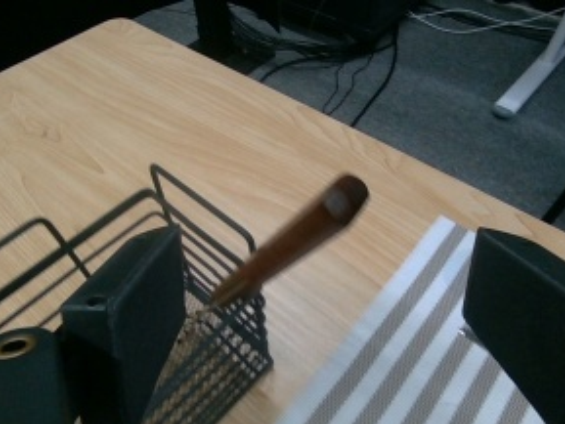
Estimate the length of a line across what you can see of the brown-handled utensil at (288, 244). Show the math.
Real size ≈ 1.1 cm
Edge pixels: (277, 230), (300, 257)
Apparent size = √((300 − 277)² + (257 − 230)²) = 35 px
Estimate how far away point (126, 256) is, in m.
0.08
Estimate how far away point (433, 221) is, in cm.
35.5
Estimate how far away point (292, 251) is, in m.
0.12
